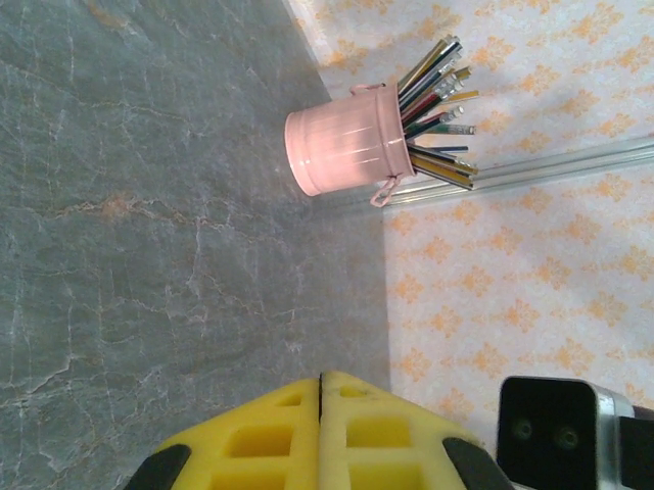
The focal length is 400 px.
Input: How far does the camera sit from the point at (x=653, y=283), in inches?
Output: 24.5 inches
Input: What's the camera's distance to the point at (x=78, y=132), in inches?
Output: 7.1 inches
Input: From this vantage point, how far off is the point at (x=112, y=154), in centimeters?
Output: 19.7 centimeters
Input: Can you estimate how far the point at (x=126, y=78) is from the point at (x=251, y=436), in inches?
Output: 8.2 inches
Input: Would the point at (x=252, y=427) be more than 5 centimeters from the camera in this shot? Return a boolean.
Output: true
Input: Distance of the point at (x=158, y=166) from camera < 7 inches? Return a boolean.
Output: false
